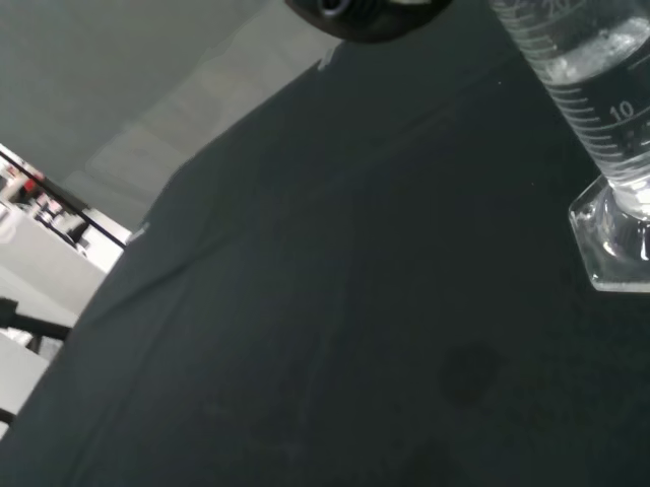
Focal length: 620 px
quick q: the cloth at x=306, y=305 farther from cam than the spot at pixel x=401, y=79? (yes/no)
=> No
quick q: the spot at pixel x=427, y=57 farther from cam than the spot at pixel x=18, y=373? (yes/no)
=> No
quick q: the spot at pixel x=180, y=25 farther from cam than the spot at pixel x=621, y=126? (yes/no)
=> Yes
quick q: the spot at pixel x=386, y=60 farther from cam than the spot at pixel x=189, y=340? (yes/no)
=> Yes
